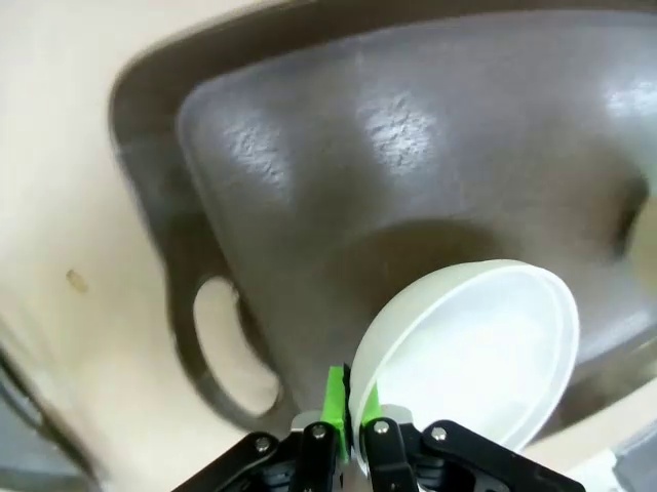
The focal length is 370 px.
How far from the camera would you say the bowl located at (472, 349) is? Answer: About 15.9 cm.
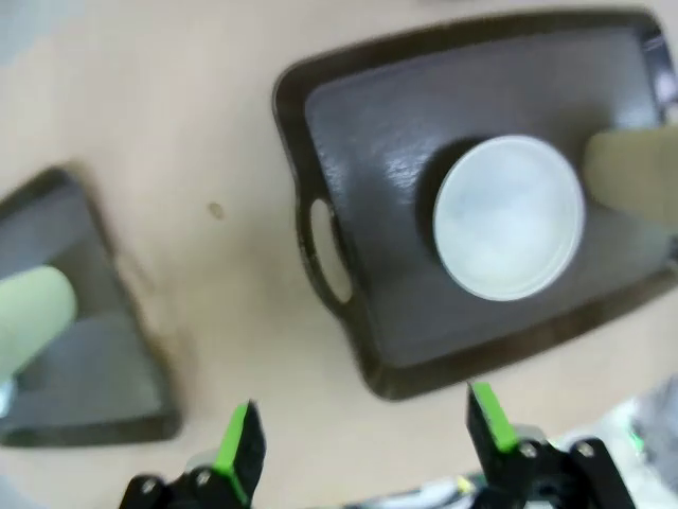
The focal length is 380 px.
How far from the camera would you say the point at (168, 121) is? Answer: About 26.7 cm.
